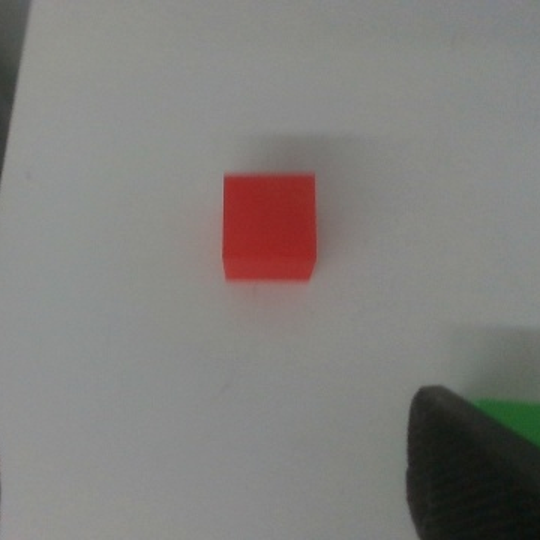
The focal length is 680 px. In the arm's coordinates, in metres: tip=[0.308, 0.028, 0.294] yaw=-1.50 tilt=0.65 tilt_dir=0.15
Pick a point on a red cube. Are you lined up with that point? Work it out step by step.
Red cube: pixel (272, 227)
Going straight down, the gripper lands at: (228, 460)
Gap right in the image ≈ 0.028 m
Gap up in the image ≈ 0.116 m
Image right, in the arm's axes = (cos(yaw), sin(yaw)) = (cos(-1.50), sin(-1.50)) = (0.071, -0.997)
Image up, in the arm's axes = (-sin(yaw), cos(yaw)) = (0.997, 0.071)
Move = gap right × image right + gap up × image up = 0.028 × (0.071, -0.997) + 0.116 × (0.997, 0.071) = (0.118, -0.020) m
Goal = tip + move = (0.308, 0.028) + (0.118, -0.020) = (0.426, 0.008) m
Length of the move = √(0.118² + (-0.020)²) = 0.120 m
Lined up (within 0.02 m)? 0.120 ≥ 0.02, so no
